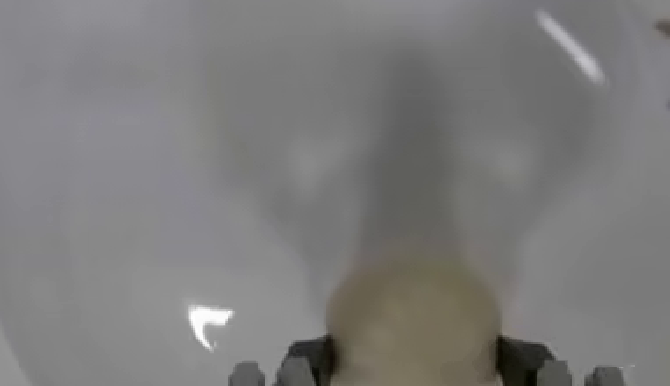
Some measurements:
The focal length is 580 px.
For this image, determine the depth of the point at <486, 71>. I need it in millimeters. 277
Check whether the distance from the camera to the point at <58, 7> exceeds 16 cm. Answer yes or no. Yes.
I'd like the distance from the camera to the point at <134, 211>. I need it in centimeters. 27.3
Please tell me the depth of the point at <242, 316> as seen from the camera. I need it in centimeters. 27.8
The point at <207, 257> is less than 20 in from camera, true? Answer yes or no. Yes.
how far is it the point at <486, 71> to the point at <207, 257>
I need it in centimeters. 16.1
